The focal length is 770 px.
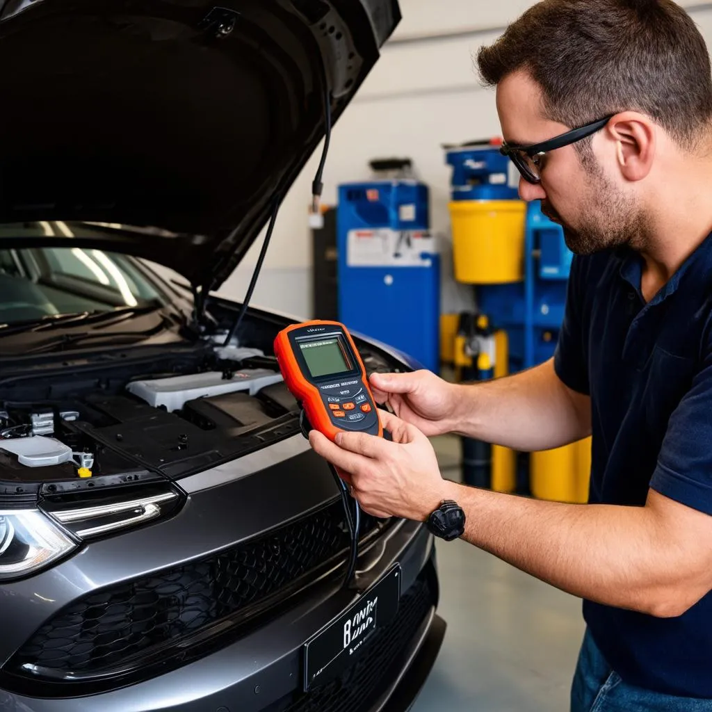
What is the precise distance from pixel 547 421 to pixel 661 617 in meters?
0.52

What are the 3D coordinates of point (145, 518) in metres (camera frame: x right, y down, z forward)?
(-0.34, 0.26, 1.24)

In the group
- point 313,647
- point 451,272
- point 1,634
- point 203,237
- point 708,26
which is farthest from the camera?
point 451,272

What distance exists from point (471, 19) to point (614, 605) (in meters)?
4.84

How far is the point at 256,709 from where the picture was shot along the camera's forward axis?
1286 mm

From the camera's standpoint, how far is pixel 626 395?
1330 mm

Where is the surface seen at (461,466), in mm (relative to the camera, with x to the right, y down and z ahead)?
(539, 564, 3949)

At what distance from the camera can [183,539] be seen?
1236 millimetres

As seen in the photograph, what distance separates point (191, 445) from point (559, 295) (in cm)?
281

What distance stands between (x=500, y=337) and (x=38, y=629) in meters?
3.17

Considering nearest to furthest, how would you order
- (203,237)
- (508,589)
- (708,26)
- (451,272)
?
(203,237) → (508,589) → (708,26) → (451,272)

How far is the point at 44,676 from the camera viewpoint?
3.75 ft

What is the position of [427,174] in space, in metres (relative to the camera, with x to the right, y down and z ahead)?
(0.52, -1.32, 5.65)

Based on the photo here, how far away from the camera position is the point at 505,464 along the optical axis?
12.5 ft

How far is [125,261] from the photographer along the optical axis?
249 centimetres

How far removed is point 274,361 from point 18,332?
2.16 ft

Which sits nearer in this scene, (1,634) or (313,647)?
(1,634)

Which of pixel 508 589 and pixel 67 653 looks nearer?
pixel 67 653

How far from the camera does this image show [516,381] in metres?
1.71

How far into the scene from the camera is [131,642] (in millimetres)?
1225

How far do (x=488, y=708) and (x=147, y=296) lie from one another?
1577 mm

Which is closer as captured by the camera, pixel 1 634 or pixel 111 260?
pixel 1 634

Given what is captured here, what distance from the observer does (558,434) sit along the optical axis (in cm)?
167
